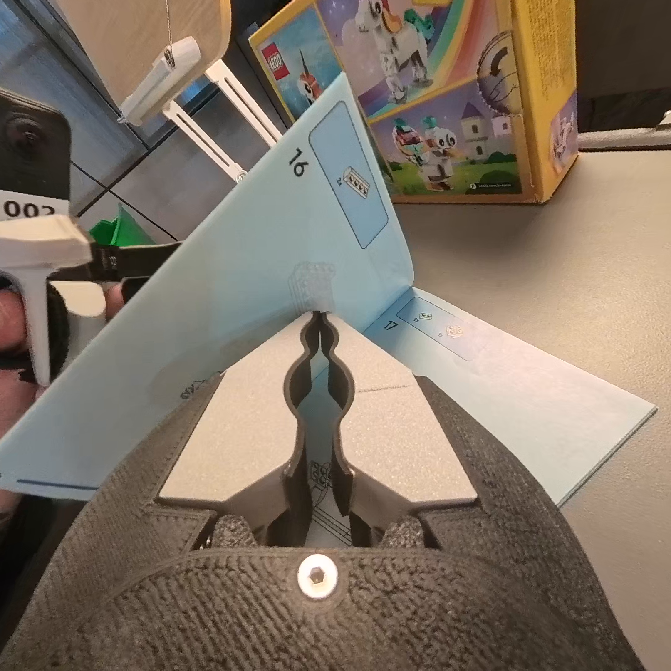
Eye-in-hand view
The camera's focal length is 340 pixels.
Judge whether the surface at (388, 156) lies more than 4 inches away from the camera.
yes
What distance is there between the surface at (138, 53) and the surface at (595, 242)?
around 452 millimetres
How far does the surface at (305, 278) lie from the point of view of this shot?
around 135 millimetres
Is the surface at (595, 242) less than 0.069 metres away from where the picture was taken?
no
